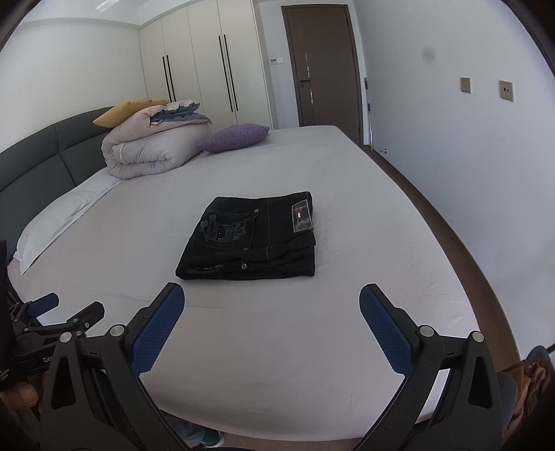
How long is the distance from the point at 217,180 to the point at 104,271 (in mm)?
550

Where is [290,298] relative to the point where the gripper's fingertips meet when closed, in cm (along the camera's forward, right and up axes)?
(19.5, 2.3, -7.0)

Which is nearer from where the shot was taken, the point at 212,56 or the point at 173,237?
the point at 173,237

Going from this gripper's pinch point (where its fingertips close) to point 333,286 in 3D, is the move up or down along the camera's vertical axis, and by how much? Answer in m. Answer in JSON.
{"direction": "down", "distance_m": 0.053}

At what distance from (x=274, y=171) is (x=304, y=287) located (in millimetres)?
582

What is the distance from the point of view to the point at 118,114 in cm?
106.3

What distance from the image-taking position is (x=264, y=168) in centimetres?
86.5

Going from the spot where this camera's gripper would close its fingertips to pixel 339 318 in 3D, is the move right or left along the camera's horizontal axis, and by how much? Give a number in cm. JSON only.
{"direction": "right", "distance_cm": 9.1}

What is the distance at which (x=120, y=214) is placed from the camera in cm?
73.8

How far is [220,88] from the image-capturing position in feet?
7.364

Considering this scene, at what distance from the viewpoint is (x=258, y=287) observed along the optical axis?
1.157 feet

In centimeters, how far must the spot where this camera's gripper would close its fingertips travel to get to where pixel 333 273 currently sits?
24.6

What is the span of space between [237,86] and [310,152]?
2054 mm

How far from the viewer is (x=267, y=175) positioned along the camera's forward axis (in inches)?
31.25

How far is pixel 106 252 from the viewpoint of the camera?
1.744ft

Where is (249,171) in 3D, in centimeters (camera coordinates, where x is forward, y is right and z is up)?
(85.6, -10.5, 24.0)

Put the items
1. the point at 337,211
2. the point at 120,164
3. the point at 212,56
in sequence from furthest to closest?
the point at 212,56 > the point at 120,164 > the point at 337,211

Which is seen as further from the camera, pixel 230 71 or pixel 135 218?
pixel 230 71

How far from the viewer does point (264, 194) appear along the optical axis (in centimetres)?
66.4

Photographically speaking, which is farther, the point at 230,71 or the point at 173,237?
the point at 230,71

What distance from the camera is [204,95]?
226.9 cm

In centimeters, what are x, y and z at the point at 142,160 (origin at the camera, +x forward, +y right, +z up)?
(112.2, -84.2, 44.3)

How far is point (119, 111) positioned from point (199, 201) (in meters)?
1.182

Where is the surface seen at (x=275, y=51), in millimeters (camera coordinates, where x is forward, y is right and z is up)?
(2231, 0, 2486)

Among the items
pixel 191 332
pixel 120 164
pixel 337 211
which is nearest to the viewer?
pixel 191 332

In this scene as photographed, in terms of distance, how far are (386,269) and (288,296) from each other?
17.4 centimetres

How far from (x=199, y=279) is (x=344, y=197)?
0.421 meters
